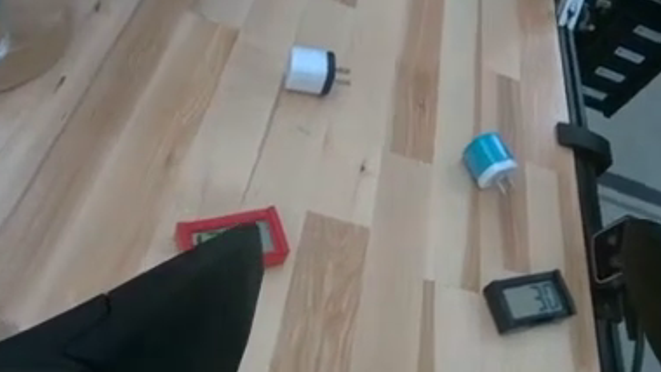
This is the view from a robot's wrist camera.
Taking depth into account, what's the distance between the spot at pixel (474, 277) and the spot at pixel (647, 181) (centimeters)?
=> ~172.6 centimeters
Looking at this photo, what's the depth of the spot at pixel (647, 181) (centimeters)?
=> I'd estimate 182.4 centimeters.
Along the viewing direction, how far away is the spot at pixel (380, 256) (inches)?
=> Approximately 15.7 inches.
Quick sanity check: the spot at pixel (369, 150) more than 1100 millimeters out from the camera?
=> Nope
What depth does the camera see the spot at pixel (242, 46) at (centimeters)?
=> The spot at pixel (242, 46) sits about 46.5 centimeters away.
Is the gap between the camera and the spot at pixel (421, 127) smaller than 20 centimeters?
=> Nope
